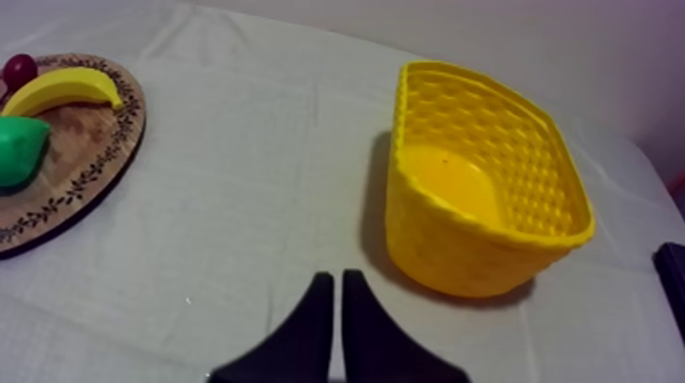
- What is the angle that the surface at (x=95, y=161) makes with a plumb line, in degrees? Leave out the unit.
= 81
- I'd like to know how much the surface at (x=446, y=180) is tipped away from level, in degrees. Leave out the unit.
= 0
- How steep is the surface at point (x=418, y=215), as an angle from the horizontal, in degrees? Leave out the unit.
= 77
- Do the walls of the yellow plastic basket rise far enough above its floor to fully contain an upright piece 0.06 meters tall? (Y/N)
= Y.
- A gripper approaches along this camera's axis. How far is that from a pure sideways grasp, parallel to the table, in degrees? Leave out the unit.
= 45
